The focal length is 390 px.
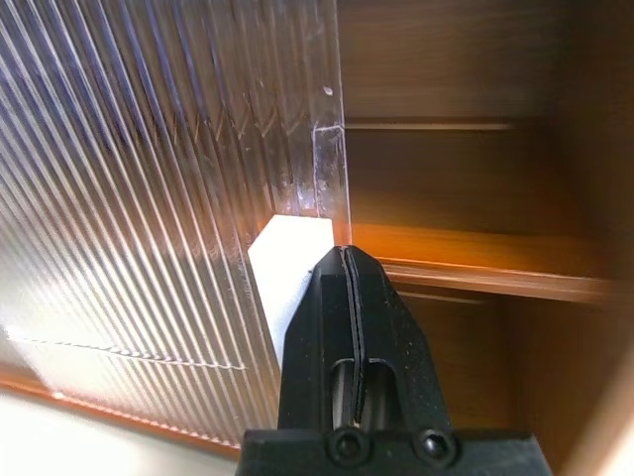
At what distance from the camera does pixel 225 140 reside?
5.01 inches

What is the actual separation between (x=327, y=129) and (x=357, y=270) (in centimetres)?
4.0

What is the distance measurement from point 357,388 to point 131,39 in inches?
5.03

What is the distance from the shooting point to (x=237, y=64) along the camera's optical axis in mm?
115

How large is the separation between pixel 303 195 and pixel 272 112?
0.085 ft

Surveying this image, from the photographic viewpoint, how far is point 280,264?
0.109 metres

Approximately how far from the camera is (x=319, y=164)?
11.3 cm

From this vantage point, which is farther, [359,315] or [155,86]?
[155,86]

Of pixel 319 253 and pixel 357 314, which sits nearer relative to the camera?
pixel 357 314

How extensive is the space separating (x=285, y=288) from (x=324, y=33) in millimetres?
67

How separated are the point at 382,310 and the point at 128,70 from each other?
120 mm

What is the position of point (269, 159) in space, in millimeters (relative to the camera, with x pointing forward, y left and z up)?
(120, 13, 24)

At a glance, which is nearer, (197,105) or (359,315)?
(359,315)

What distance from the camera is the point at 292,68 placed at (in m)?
0.107

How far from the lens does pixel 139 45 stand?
128 mm

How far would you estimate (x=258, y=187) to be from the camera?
0.127 meters

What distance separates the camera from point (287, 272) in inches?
4.22

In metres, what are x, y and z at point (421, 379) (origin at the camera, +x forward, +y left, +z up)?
(0.069, -0.019, -0.025)

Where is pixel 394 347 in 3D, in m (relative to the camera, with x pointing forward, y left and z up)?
(0.074, -0.016, -0.021)

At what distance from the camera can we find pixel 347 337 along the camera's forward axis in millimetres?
75
